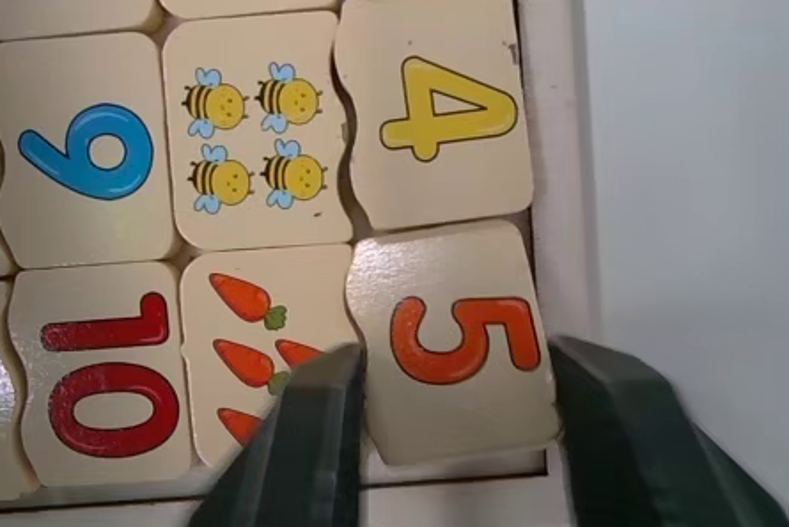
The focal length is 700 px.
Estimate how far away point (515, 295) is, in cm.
10.3
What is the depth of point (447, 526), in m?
0.115
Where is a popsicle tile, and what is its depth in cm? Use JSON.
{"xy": [75, 114], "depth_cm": 10.7}
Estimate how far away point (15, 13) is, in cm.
10.6
